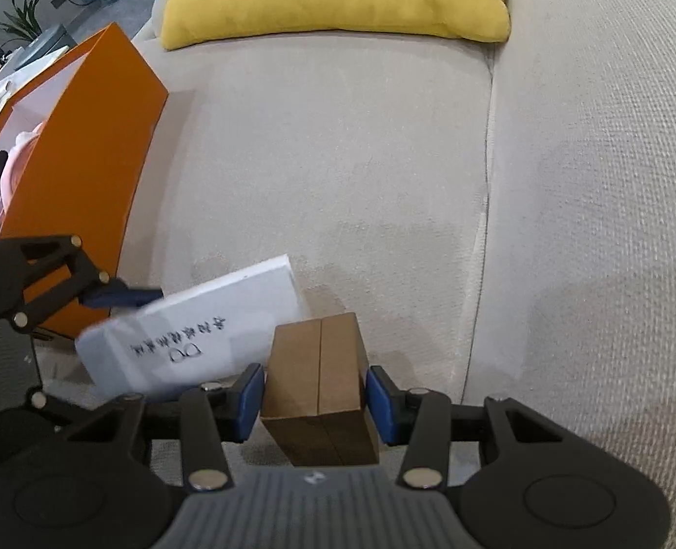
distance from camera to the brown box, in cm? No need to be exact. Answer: Roughly 13 cm
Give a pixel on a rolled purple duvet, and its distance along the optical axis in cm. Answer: Not in view
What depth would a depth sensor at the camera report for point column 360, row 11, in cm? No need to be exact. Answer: Roughly 30 cm
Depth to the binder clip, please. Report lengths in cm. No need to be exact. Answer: Not in the image
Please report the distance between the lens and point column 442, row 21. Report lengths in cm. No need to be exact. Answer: Roughly 28 cm
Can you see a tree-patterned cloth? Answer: No
